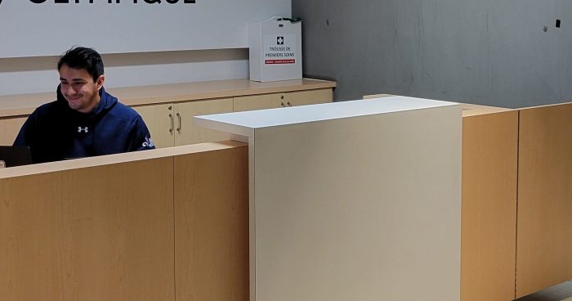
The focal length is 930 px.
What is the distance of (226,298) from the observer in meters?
3.22

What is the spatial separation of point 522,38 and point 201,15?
2322mm

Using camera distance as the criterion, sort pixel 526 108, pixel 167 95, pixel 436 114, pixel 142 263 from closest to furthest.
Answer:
pixel 142 263 < pixel 436 114 < pixel 526 108 < pixel 167 95

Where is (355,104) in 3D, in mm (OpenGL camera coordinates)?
(282, 186, -3749)

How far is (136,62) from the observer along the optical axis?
6287 millimetres

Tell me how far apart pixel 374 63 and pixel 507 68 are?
1162 mm

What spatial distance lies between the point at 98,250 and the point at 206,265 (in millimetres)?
403

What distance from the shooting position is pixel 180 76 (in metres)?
6.53

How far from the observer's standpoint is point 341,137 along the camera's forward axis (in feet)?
11.0

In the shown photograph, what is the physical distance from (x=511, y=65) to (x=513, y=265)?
1.33 metres

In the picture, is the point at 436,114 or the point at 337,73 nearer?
the point at 436,114

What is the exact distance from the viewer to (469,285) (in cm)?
409

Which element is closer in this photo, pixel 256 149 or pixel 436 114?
pixel 256 149

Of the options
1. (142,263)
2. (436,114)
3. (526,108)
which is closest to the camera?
(142,263)

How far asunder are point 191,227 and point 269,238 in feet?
0.88

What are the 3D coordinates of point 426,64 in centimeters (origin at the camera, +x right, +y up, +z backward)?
(87, 53, -572)

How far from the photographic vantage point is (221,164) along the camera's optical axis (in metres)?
3.16

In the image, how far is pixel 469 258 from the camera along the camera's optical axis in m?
4.05

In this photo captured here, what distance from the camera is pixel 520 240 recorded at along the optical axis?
14.2 feet

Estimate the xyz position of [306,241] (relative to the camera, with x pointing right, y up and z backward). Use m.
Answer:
(0.07, -0.32, -3.30)

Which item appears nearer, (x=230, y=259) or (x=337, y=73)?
(x=230, y=259)

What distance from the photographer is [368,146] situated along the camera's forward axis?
345cm

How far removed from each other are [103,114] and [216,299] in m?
1.14
